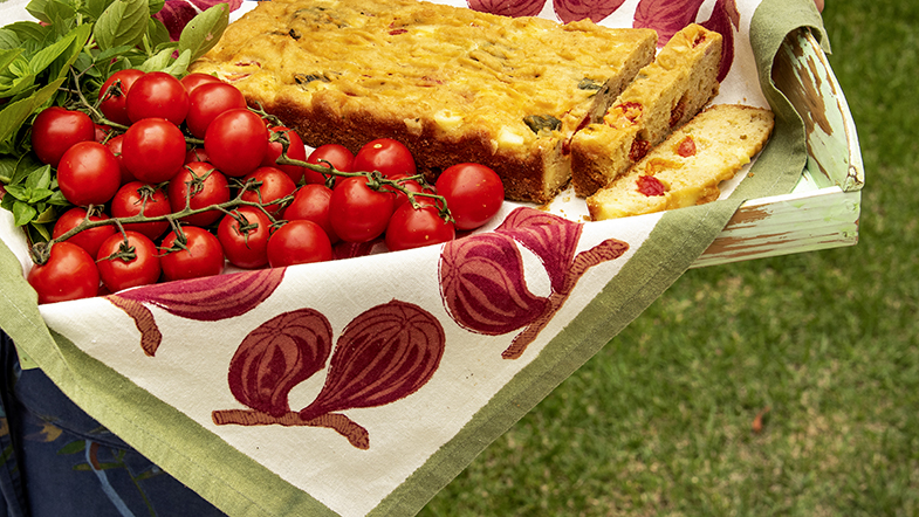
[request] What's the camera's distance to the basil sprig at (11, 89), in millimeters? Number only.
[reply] 786
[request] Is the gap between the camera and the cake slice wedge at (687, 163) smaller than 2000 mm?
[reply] yep
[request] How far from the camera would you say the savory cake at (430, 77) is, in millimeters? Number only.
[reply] 911
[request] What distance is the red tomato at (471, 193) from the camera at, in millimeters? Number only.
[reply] 804
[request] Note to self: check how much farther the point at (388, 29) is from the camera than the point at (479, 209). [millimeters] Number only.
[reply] 150
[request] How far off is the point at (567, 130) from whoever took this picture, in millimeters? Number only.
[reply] 852
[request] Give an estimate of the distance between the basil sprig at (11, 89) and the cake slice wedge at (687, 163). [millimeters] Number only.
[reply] 369
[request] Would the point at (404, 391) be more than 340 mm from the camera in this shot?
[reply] yep
